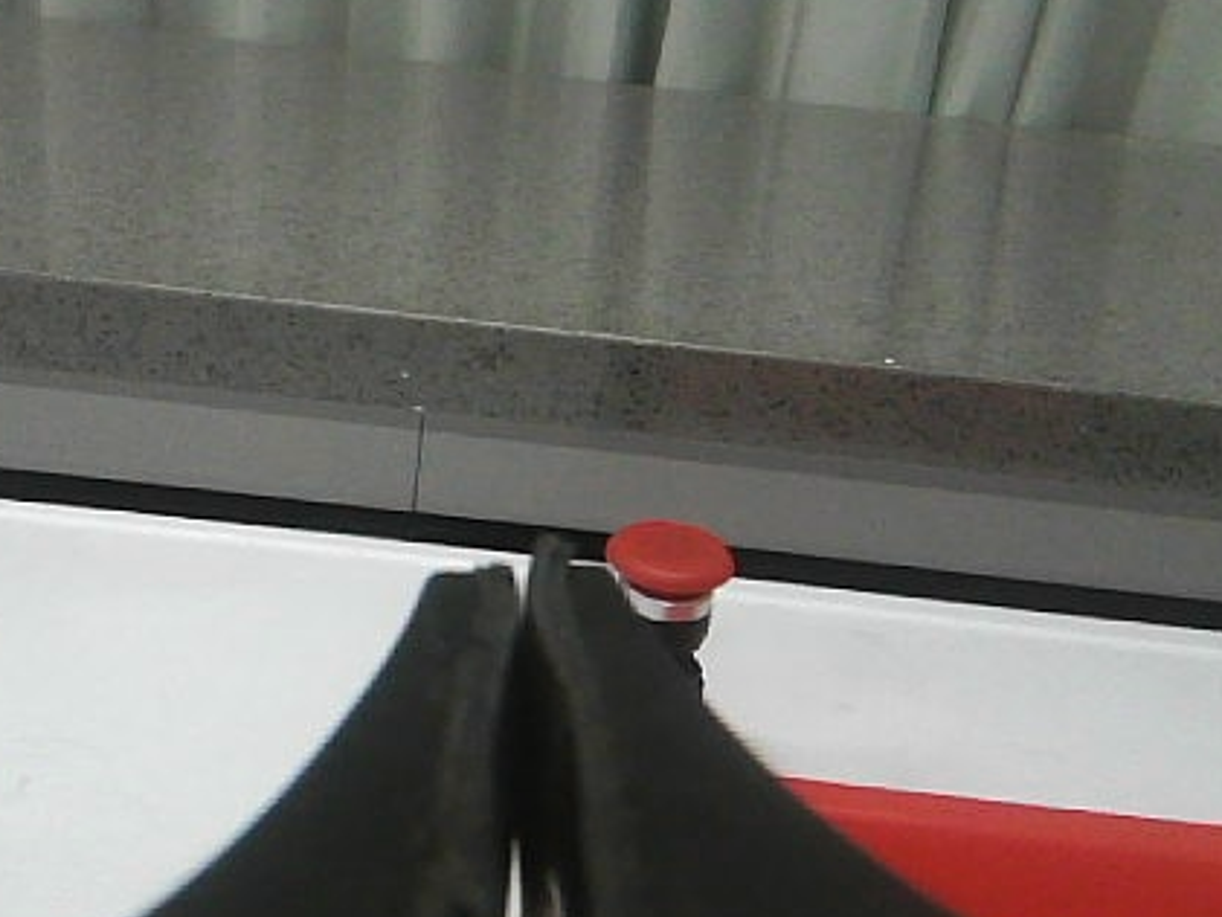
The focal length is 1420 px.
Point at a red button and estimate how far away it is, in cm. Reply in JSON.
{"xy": [666, 558], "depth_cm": 42.2}
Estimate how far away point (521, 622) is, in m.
0.12
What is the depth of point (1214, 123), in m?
1.14
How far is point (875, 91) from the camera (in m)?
1.11
